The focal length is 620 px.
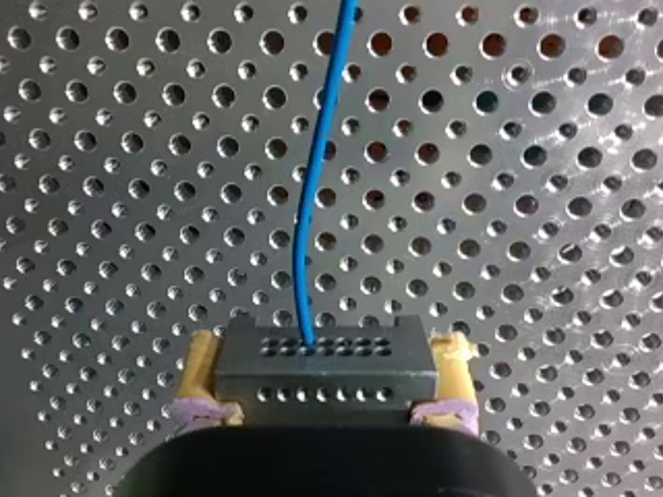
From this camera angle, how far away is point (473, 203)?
26.6 centimetres

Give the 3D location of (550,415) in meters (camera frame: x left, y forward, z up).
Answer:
(-0.106, 0.303, -0.081)

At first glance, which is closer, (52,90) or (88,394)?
(52,90)

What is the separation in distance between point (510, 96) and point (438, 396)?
0.544 feet

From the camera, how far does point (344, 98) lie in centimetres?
24.9

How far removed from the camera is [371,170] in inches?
10.28

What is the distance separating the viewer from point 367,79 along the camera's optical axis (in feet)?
0.804

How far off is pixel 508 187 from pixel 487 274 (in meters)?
0.042

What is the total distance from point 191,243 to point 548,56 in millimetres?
167

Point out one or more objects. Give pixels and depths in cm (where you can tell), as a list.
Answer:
- perforated worktop [552,208]: 25.9 cm
- dark connector [324,346]: 11.1 cm
- blue cable [307,239]

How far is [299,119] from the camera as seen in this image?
0.260 m

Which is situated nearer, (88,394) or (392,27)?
(392,27)

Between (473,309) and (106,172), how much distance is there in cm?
17.4

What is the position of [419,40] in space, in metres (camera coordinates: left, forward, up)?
(-0.033, 0.237, 0.078)

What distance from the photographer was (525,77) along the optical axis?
240 mm

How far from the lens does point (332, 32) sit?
0.239m

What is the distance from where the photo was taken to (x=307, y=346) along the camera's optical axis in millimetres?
111
